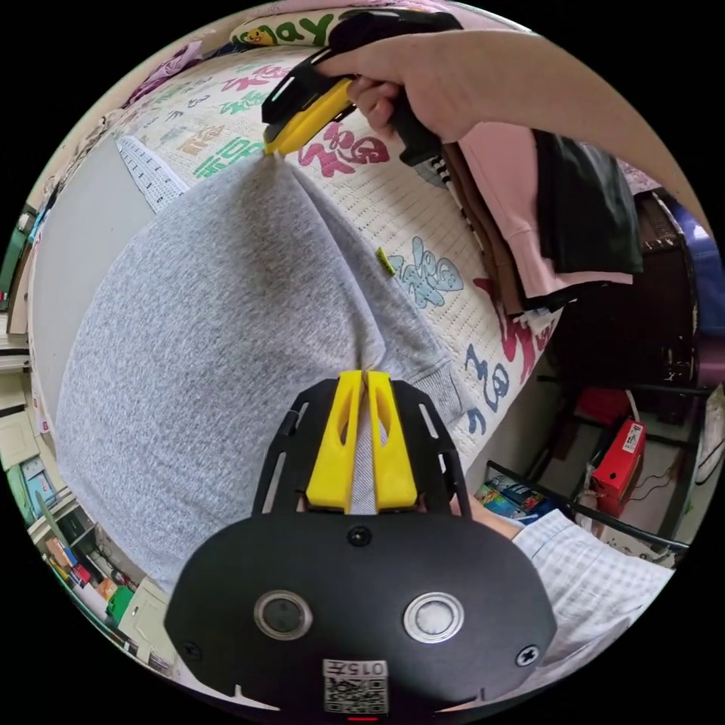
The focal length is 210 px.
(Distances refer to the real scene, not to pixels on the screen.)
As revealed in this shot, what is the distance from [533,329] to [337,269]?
271 millimetres

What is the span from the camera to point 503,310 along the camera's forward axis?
237 millimetres

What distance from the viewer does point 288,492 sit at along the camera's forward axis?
2.41 inches

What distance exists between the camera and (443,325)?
0.21 metres

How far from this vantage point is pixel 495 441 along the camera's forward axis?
954 mm

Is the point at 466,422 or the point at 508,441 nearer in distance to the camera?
the point at 466,422

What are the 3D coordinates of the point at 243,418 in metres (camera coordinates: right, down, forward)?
(-0.093, 0.037, 0.146)

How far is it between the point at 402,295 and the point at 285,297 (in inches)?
4.03

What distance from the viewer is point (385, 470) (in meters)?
0.07

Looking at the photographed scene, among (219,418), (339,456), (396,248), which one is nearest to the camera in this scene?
(339,456)

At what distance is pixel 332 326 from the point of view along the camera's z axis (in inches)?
6.56

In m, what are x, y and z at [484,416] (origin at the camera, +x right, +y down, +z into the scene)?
(0.145, 0.055, 0.228)

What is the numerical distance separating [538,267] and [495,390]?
15.6 cm

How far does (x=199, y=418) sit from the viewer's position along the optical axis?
0.13 metres

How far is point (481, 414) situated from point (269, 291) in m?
0.25

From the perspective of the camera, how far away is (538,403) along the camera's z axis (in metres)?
1.04

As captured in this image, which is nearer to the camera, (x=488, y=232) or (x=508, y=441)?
(x=488, y=232)

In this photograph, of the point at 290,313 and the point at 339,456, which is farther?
the point at 290,313

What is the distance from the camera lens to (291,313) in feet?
0.51

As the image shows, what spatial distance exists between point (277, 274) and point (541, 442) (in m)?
1.71

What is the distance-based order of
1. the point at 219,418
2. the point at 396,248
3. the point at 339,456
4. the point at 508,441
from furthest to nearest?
the point at 508,441
the point at 396,248
the point at 219,418
the point at 339,456

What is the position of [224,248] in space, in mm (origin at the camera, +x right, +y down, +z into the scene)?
(-118, -102, 138)

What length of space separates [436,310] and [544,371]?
1.32 metres
